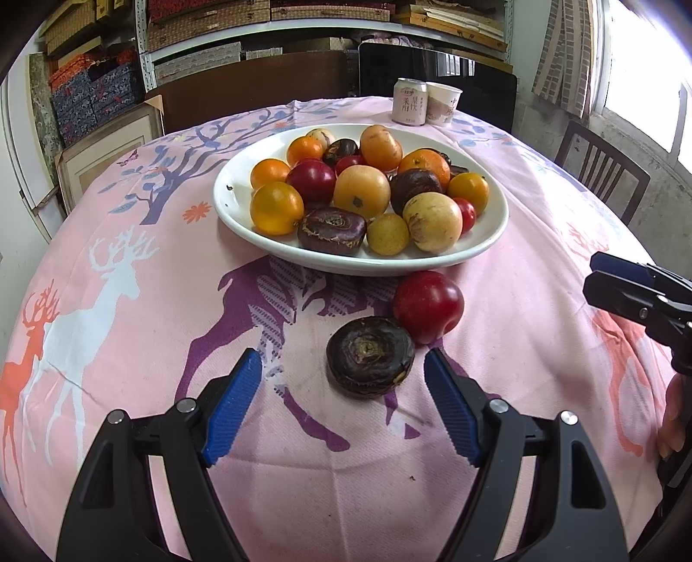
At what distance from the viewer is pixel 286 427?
0.375 feet

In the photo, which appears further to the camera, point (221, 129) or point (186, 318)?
point (221, 129)

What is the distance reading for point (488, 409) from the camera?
0.069 m

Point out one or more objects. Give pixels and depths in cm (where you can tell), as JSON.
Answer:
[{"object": "drink can", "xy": [409, 101], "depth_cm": 38.6}, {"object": "white oval plate", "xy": [242, 225]}, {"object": "red plum", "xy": [428, 305], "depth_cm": 12.7}, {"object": "dark brown water chestnut", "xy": [369, 355]}, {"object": "paper cup", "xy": [443, 103], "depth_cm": 38.7}]

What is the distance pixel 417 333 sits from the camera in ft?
0.427

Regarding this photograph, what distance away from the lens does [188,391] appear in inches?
4.77

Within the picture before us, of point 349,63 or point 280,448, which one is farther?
point 349,63

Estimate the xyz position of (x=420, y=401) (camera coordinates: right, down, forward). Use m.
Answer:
(0.040, 0.060, 0.123)

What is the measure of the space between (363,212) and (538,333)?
0.151m

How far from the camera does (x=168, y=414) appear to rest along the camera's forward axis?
0.212ft

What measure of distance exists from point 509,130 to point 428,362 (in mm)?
1712

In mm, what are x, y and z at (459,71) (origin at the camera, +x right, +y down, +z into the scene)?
(1041, -1887, 1610)

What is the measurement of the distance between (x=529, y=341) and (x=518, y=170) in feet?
0.959

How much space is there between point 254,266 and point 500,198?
20.9 cm

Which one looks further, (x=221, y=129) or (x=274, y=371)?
(x=221, y=129)

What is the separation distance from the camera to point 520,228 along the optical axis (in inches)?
8.58

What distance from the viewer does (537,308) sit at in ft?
0.518

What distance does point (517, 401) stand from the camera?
116 millimetres
